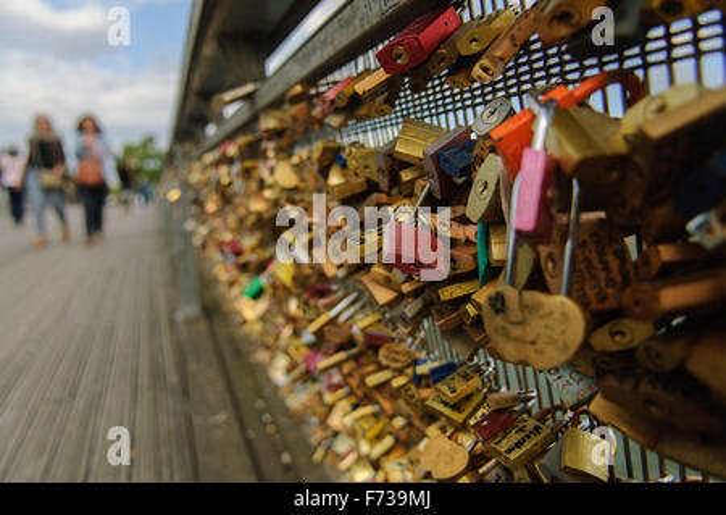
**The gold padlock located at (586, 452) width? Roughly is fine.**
1 in, roughly.

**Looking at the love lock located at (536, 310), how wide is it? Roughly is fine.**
Somewhere near 2 in.

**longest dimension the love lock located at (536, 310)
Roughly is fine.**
I'd say 3 in.

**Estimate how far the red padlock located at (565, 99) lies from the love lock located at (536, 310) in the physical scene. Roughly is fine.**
That's roughly 4 in.

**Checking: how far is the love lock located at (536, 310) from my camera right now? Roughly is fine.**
I'd say 11 in.

